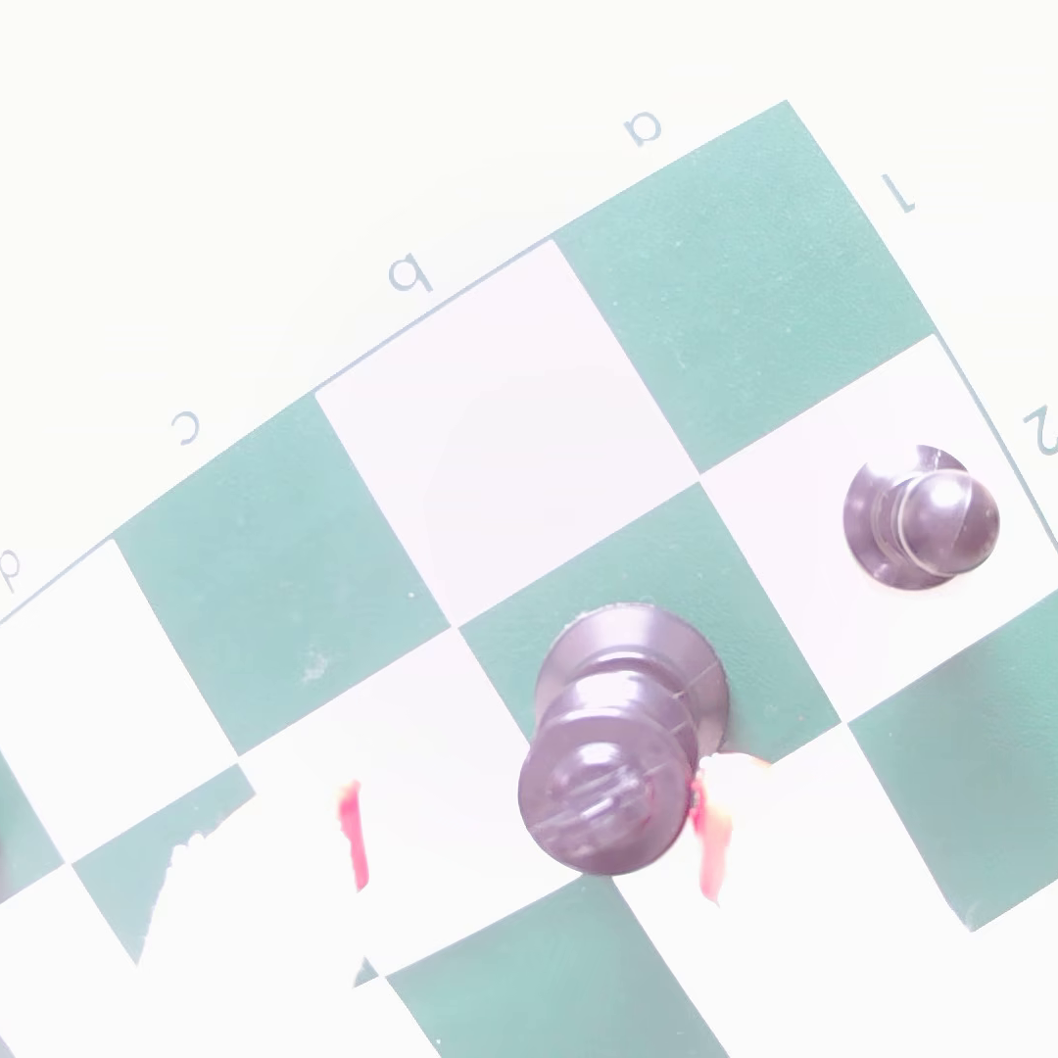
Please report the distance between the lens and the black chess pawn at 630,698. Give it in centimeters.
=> 12.4
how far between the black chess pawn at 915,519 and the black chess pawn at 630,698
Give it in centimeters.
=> 3.7
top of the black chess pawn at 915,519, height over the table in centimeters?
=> 3.1
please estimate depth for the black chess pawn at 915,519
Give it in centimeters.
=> 12.9
